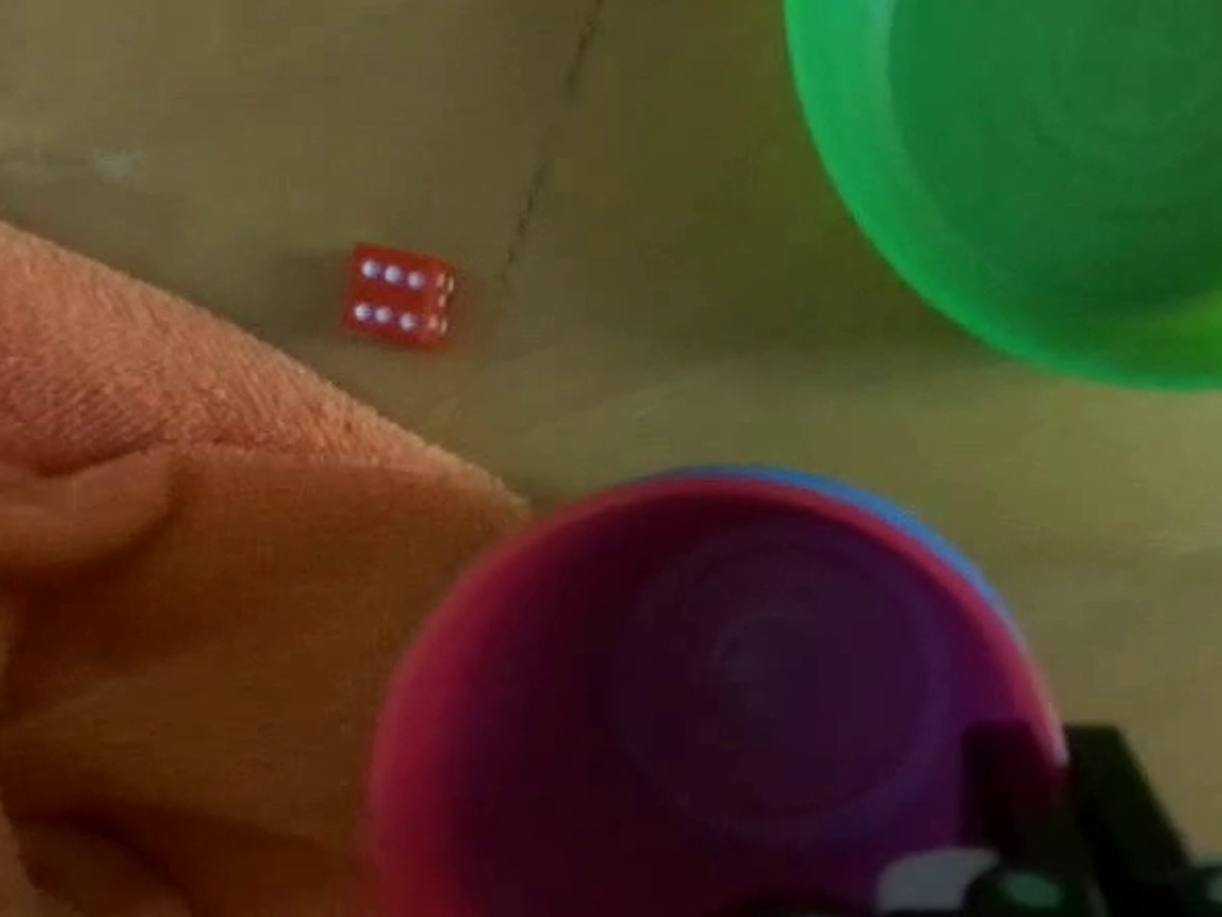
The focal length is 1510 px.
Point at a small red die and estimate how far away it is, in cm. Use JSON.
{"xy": [400, 295], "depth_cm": 25.8}
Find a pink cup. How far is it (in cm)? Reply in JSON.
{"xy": [547, 753], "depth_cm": 20.3}
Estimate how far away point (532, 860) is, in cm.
19.7
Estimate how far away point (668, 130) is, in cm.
26.6
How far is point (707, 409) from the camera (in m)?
0.27
